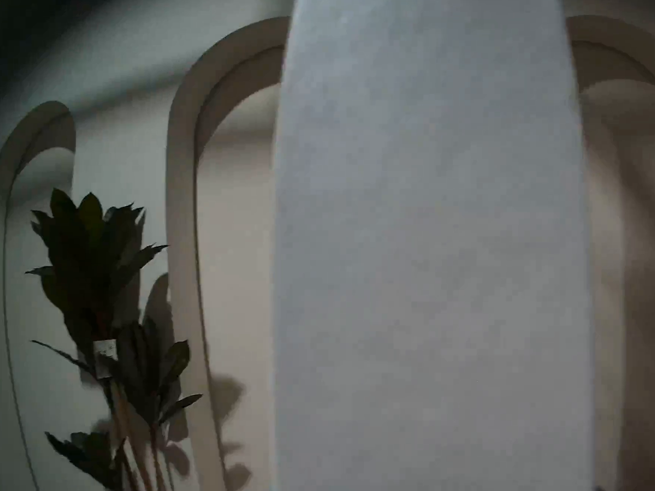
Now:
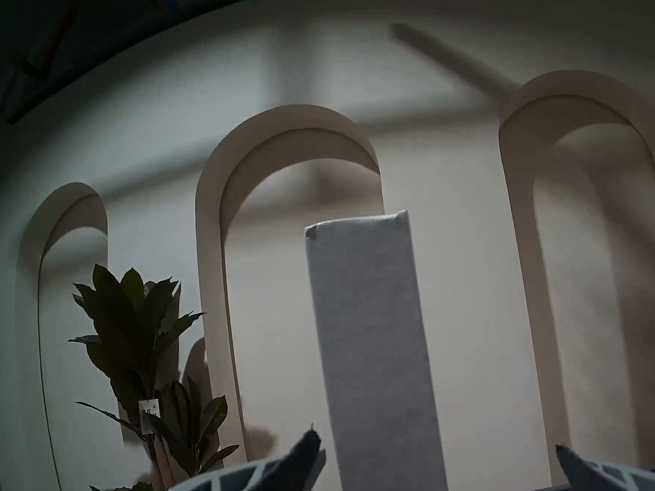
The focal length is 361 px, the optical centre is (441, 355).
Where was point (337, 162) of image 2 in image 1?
hidden
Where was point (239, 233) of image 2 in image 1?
[213, 158]
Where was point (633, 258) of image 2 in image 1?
[645, 231]
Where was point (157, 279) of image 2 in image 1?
[119, 205]
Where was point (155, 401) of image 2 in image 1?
[112, 342]
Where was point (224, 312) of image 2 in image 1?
[192, 245]
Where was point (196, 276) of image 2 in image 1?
[163, 203]
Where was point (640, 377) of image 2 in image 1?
[634, 358]
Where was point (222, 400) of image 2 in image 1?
[184, 345]
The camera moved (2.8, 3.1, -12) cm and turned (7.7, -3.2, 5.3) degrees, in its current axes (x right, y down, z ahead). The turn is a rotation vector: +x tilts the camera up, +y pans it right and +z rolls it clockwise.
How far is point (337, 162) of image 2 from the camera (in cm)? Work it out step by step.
Match in image 1: hidden, so can't triangulate
Depth by eye ≈ 157.9 cm
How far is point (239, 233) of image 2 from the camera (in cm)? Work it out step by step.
Match in image 1: (213, 158)
Lens distortion: too large to triangulate
Depth by eye ≈ 157.4 cm
